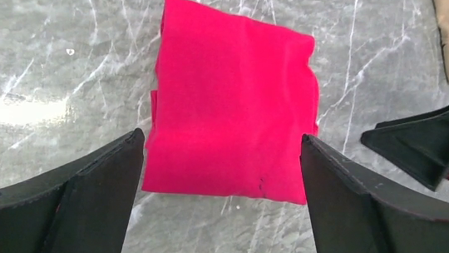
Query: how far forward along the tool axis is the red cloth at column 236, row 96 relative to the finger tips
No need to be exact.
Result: Roughly 0.16 m.
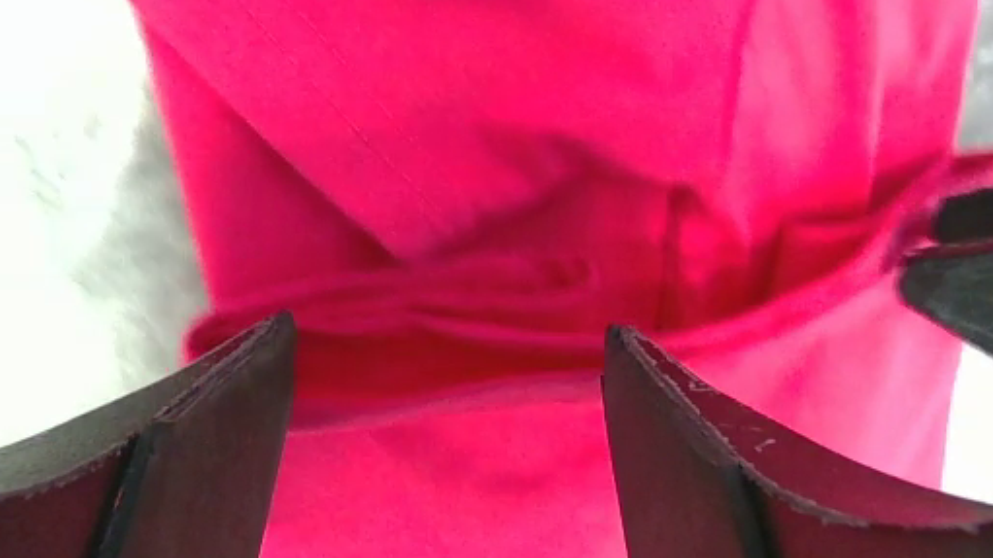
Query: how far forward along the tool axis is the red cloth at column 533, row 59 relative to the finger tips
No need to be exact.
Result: Roughly 0.04 m.
